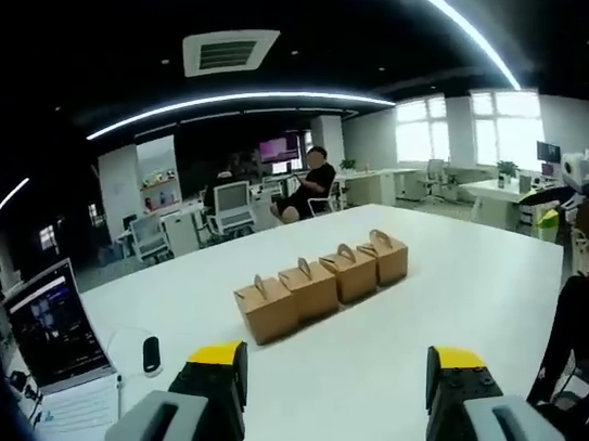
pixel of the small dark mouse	[151, 354]
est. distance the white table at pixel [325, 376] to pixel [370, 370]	7.1 cm
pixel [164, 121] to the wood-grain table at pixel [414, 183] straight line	wood-grain table not visible
